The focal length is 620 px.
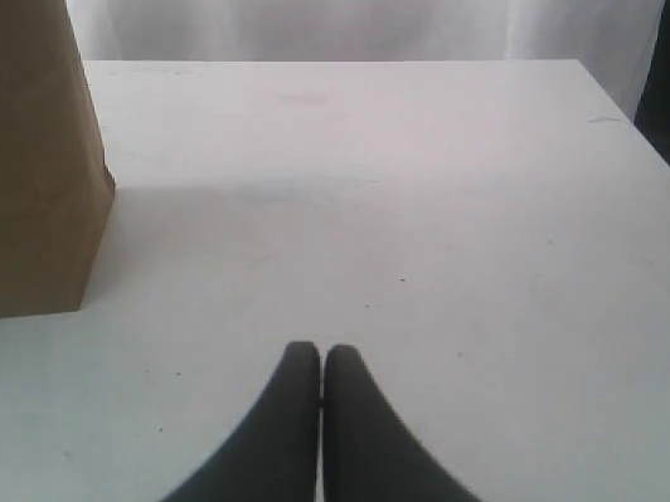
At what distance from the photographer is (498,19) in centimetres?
75.4

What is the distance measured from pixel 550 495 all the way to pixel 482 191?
257 millimetres

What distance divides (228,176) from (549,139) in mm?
285

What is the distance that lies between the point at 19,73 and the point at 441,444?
0.26m

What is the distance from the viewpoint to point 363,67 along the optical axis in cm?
71.0

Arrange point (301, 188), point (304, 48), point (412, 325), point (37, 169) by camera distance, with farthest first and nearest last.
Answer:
1. point (304, 48)
2. point (301, 188)
3. point (412, 325)
4. point (37, 169)

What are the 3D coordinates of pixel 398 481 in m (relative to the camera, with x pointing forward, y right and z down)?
(0.074, 0.007, 0.027)

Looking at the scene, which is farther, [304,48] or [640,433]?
[304,48]

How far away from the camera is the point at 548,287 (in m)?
0.39

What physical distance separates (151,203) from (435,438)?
11.06 inches

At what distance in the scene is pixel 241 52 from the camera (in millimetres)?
780

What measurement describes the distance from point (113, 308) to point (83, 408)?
74 mm

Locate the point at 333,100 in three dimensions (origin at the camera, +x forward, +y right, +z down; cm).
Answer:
(63.1, -0.2, -15.5)

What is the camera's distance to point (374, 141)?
1.811ft

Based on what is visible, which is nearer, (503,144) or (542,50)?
(503,144)

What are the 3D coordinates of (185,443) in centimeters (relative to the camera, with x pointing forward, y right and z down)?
(29.2, -6.9, 8.9)

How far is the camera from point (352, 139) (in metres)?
0.56

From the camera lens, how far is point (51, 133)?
0.32 m

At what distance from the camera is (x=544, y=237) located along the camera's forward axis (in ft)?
1.41

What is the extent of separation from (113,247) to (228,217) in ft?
0.27

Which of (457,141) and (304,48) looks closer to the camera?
(457,141)

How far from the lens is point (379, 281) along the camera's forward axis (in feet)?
1.28

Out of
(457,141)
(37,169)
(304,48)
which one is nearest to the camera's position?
(37,169)
